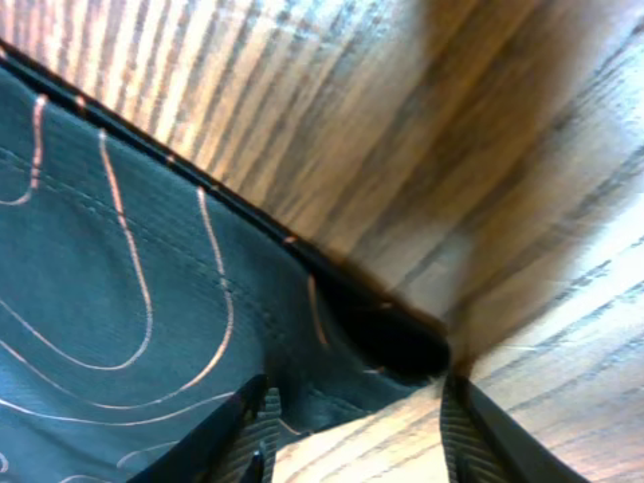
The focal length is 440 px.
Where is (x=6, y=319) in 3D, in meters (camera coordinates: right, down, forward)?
(-0.079, 0.020, 0.115)

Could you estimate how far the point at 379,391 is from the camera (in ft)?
0.294

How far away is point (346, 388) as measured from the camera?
9.3cm

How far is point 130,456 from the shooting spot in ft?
0.522

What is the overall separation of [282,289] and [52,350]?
77 mm

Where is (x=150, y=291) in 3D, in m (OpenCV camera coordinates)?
(-0.035, 0.010, 0.092)

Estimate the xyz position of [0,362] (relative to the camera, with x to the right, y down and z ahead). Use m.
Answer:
(-0.092, 0.035, 0.132)

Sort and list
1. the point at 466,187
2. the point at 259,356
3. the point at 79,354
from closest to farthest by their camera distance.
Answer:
the point at 466,187 < the point at 259,356 < the point at 79,354

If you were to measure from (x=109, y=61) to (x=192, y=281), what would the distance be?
4.1 centimetres

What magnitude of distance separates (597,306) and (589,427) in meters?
0.039

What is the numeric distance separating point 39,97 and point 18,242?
0.038m

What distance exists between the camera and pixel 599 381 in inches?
3.20

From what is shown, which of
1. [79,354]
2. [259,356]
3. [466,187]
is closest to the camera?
[466,187]

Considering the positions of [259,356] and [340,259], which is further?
[259,356]

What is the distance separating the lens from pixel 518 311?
75 mm

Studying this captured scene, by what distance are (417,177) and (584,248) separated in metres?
0.028

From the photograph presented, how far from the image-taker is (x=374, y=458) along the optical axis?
0.122 m

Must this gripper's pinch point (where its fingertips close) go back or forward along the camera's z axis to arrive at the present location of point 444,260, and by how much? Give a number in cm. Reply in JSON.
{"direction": "back", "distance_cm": 2.3}

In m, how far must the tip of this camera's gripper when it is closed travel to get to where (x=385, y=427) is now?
0.022

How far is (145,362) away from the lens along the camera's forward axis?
112 mm

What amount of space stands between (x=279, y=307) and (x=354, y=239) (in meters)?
0.022

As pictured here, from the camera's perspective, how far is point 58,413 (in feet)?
0.482

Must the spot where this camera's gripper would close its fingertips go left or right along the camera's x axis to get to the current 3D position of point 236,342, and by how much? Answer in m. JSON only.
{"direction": "left", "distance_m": 0.026}

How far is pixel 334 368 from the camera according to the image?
0.297 ft

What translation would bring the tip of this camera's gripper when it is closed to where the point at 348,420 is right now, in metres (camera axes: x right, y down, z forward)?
(-0.002, 0.007, 0.006)

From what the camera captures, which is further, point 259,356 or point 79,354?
point 79,354

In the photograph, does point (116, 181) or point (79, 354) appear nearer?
point (116, 181)
